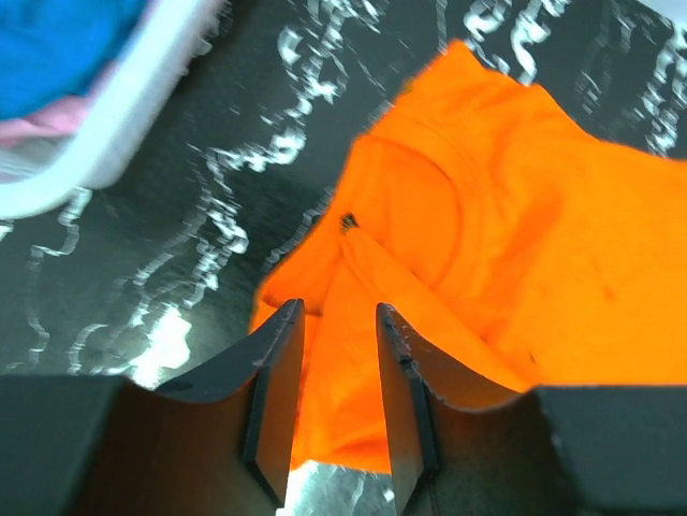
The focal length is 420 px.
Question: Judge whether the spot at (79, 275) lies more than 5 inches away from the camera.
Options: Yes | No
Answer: Yes

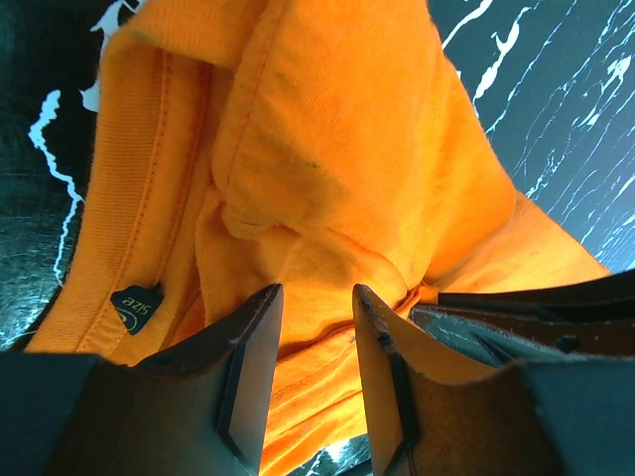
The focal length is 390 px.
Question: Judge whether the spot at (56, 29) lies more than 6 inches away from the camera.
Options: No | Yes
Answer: No

